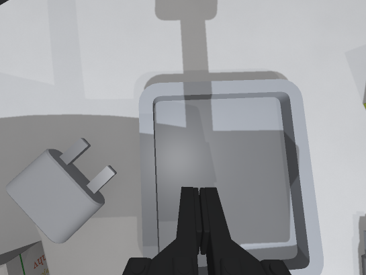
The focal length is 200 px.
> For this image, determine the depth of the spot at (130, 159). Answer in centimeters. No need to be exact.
12 centimeters
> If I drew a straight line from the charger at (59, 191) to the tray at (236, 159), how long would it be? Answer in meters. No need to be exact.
0.10 meters
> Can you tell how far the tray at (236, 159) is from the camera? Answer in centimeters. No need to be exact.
12 centimeters
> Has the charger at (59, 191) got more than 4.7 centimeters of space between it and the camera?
yes
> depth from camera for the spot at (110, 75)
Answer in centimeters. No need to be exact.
12 centimeters
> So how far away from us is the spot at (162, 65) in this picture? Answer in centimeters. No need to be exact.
13 centimeters
